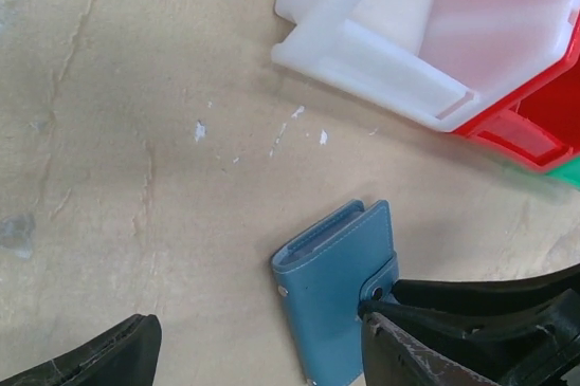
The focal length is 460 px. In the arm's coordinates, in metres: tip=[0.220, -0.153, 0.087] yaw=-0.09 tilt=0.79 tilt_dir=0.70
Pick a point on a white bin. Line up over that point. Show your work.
White bin: at (373, 51)
Going straight down, the gripper lands at: (166, 259)
Gap right in the picture ≈ 0.076 m
Gap up in the picture ≈ 0.089 m
Picture right, in the arm's axes = (cos(yaw), sin(yaw)) = (cos(-0.09), sin(-0.09)) = (0.996, -0.090)
Picture up, in the arm's axes = (-sin(yaw), cos(yaw)) = (0.090, 0.996)
Move = gap right × picture right + gap up × picture up = 0.076 × (0.996, -0.090) + 0.089 × (0.090, 0.996) = (0.084, 0.082) m
Target = tip + move = (0.220, -0.153) + (0.084, 0.082) = (0.304, -0.071) m
Distance to move = √(0.084² + 0.082²) = 0.117 m
Lined up to begin with (within 0.02 m)? 0.117 ≥ 0.02, so no
